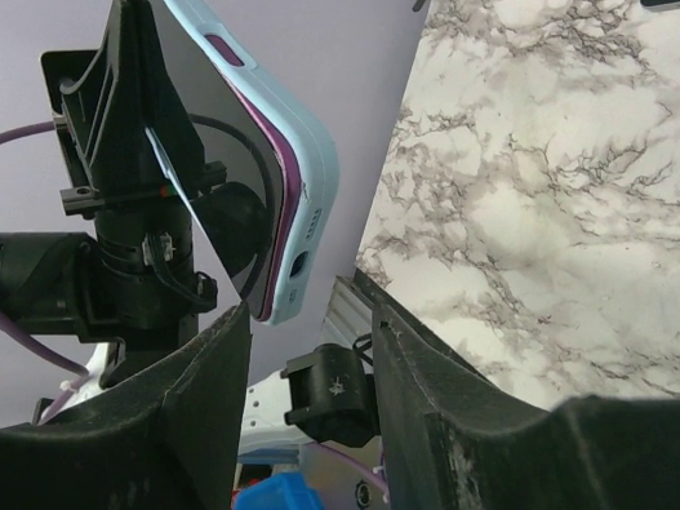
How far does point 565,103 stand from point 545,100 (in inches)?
1.05

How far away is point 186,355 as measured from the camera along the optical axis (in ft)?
0.341

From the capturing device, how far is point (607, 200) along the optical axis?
38.3 centimetres

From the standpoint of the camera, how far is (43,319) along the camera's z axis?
302mm

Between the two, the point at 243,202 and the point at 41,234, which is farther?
the point at 41,234

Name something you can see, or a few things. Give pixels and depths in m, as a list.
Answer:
- blue case (307, 182): 0.120 m

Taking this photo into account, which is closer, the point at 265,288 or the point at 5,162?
the point at 265,288

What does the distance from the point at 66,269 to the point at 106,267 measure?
22 millimetres

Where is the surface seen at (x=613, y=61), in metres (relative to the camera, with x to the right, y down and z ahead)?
(0.215, -0.153, 0.398)

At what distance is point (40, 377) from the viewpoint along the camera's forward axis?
68.0 cm

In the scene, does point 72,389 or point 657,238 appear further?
point 72,389

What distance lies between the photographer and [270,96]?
0.417ft

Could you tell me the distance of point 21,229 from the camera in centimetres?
62.0

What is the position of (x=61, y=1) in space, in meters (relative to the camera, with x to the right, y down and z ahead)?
(-0.321, -0.291, 0.566)

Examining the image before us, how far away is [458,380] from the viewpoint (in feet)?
0.294

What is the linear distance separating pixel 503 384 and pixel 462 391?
396mm

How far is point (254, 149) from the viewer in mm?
133

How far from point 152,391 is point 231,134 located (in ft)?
0.278
